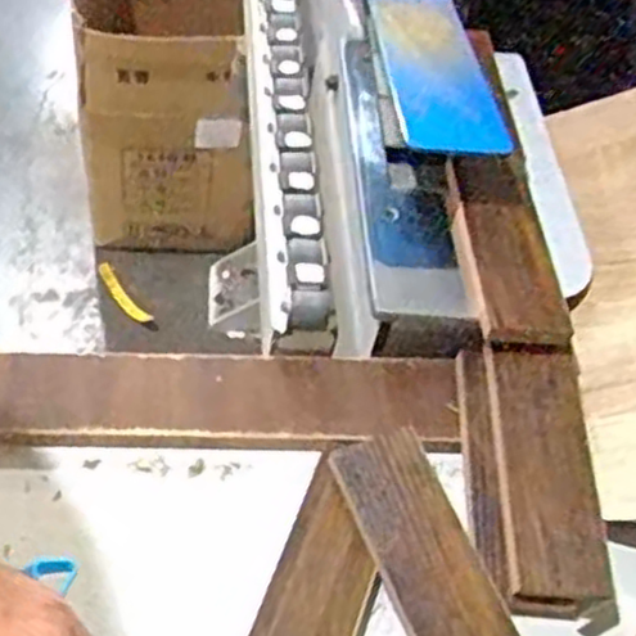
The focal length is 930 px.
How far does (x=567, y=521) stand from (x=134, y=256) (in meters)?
1.374

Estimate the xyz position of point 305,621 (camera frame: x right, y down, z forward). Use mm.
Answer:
(-9, 183, 581)

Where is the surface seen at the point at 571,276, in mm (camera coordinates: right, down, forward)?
(200, -34, 765)

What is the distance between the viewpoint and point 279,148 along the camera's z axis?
2.585ft

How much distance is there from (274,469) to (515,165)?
323 millimetres

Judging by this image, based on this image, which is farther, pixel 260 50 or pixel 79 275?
pixel 79 275

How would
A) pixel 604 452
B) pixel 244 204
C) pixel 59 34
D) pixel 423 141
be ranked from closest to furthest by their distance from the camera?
pixel 604 452 < pixel 423 141 < pixel 244 204 < pixel 59 34

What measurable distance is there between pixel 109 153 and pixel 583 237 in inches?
44.55

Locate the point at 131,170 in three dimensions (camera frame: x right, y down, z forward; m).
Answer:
(-0.349, -0.277, 1.709)

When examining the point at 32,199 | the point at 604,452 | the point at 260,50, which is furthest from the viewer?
the point at 32,199

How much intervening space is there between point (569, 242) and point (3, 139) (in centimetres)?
161.3

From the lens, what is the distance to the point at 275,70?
851 mm

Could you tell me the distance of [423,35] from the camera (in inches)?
32.67

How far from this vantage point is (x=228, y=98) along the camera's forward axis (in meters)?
1.549

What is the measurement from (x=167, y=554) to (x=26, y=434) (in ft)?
0.426

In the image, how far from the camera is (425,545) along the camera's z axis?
0.609m

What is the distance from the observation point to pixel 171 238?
1.814m

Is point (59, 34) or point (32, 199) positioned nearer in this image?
point (32, 199)

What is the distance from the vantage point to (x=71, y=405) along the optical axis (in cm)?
65.5

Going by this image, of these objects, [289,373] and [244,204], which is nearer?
[289,373]

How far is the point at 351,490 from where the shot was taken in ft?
2.074

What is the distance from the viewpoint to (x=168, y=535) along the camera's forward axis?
24.66 inches

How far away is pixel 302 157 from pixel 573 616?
0.399 metres
